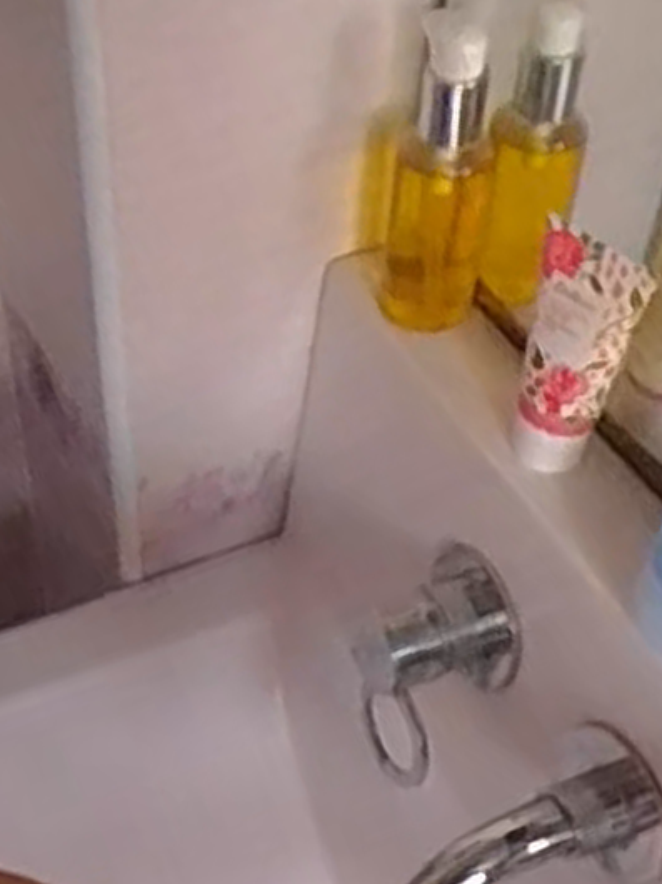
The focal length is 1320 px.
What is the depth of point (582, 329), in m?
0.52
